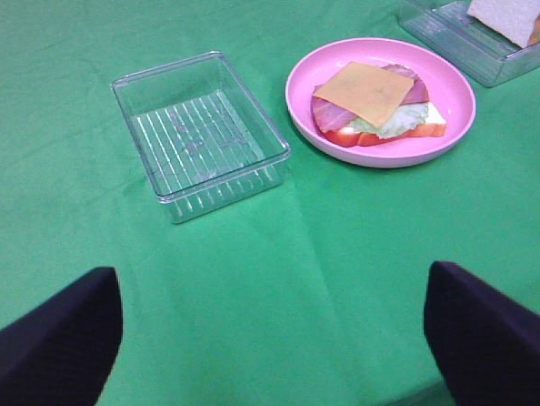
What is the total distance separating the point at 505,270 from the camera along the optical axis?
39.8 cm

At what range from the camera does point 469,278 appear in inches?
4.22

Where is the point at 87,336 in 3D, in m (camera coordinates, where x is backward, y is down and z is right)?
(-0.102, 0.029, -0.040)

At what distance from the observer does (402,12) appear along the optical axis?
0.625 m

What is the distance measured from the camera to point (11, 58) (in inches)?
23.96

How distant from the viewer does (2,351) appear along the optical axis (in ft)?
0.261

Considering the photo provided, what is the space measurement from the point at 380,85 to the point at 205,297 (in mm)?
305

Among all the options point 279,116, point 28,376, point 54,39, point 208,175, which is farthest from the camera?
point 54,39

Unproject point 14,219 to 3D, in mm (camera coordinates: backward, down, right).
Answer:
(-443, 16, -249)

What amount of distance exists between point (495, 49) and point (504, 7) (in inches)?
2.21

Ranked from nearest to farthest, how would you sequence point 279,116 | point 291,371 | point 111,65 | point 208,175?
1. point 291,371
2. point 208,175
3. point 279,116
4. point 111,65

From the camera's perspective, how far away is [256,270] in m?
0.402

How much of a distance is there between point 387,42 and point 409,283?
1.051 ft

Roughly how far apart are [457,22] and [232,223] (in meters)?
0.468

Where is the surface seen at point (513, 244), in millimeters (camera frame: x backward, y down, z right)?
(-414, 37, 222)

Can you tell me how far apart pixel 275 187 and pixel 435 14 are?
32.7cm

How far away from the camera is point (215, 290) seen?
39.2 centimetres

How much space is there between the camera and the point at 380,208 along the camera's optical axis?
1.448 ft

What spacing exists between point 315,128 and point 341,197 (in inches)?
3.73

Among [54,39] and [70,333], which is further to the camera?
[54,39]

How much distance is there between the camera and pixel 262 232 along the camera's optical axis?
1.400 feet

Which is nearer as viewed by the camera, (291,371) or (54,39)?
(291,371)

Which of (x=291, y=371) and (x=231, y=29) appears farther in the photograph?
(x=231, y=29)
